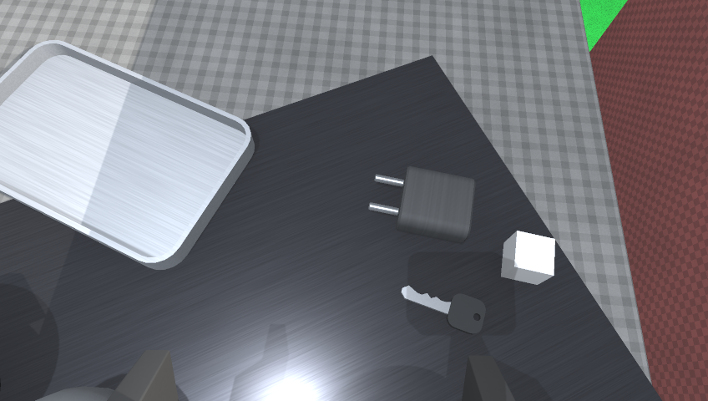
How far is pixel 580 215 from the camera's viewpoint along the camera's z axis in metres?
0.275

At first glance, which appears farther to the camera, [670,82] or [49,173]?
[670,82]

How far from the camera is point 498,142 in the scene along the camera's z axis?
294 mm

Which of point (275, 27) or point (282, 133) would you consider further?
point (275, 27)

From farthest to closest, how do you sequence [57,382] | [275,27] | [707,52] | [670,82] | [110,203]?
1. [670,82]
2. [707,52]
3. [275,27]
4. [110,203]
5. [57,382]

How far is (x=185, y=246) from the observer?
246 millimetres

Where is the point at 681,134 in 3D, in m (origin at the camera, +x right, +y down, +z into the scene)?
(0.411, -0.083, 0.554)

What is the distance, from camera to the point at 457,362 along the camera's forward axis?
9.23 inches

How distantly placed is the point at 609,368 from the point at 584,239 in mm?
73

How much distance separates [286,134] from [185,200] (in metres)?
0.075

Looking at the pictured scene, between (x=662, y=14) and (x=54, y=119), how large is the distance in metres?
0.727

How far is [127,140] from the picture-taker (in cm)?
27.8

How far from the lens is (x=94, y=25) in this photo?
0.322 meters

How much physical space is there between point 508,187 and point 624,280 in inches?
3.31

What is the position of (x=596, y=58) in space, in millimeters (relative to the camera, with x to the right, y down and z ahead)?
(424, -249, 772)

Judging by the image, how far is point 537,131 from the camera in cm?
29.9

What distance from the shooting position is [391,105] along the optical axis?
0.300 meters
